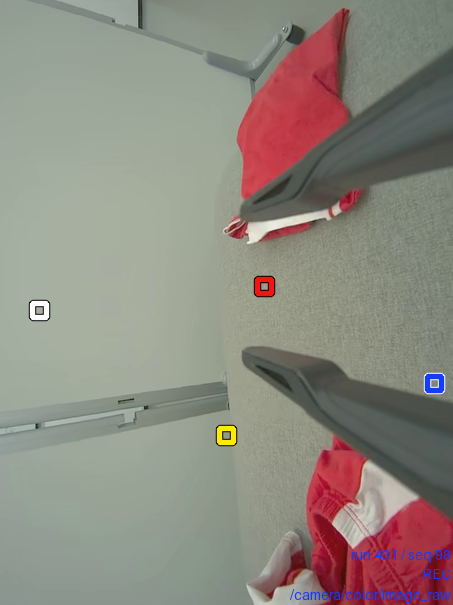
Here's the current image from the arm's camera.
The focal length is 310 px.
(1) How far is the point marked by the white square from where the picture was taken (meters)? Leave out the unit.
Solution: 0.659
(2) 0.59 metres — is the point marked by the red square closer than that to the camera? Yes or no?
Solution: Yes
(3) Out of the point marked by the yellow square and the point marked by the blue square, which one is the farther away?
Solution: point marked by the yellow square
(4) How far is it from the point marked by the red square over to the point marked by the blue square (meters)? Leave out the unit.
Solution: 0.214
